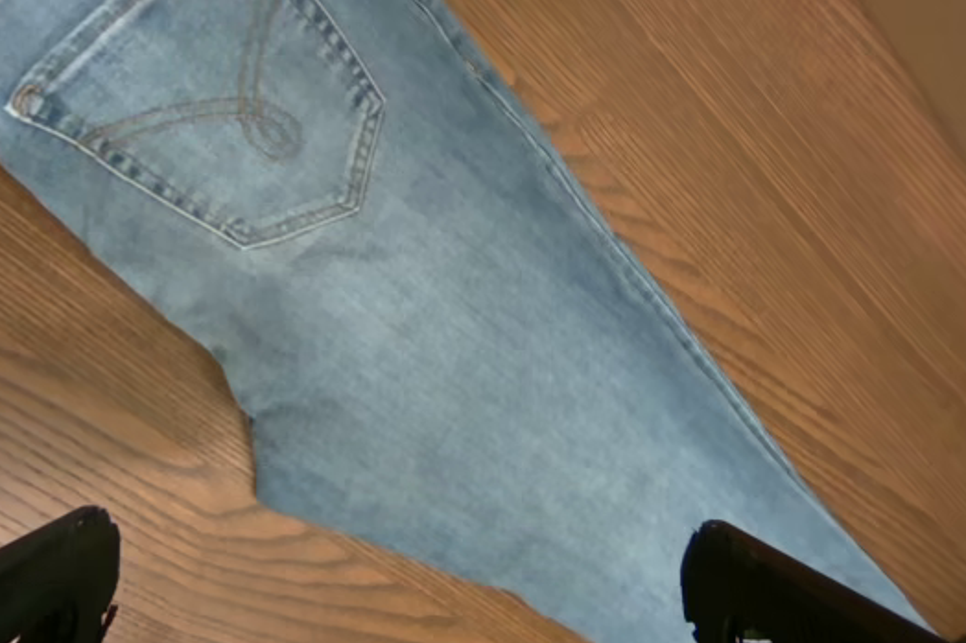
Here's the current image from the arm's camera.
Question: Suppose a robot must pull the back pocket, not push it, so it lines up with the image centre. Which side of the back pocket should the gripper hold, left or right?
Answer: right

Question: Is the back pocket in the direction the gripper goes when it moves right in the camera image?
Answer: no

